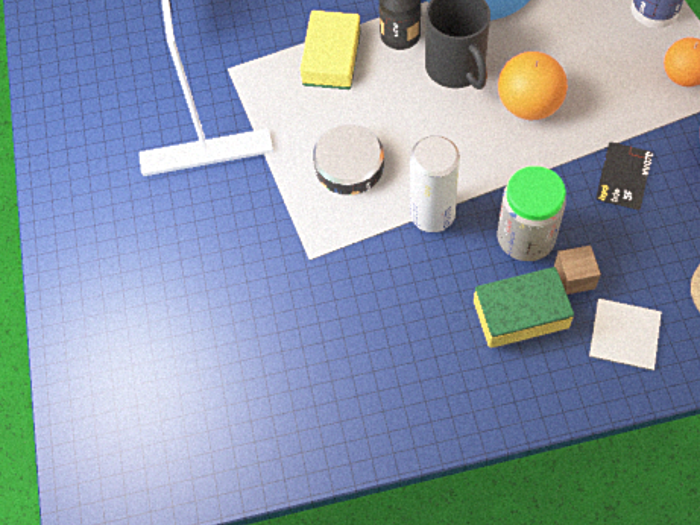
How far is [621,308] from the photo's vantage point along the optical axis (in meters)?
1.15

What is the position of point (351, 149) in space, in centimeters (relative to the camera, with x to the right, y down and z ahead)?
(0.2, -13.5, 122.3)

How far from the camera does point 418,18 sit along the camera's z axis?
1.29 m

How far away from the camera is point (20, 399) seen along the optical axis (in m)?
1.83

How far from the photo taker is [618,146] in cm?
124.7

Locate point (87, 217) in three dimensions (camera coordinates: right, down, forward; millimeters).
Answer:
(-314, -54, 1242)

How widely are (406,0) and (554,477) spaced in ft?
2.86

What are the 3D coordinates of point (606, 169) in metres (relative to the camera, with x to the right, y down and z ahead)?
(0.311, -0.113, 1.233)

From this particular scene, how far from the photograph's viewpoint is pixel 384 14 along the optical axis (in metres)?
1.28

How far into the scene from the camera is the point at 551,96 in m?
1.21

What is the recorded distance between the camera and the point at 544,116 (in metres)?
1.24

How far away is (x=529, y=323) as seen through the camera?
1.11 metres

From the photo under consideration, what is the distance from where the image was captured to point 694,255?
1180 millimetres
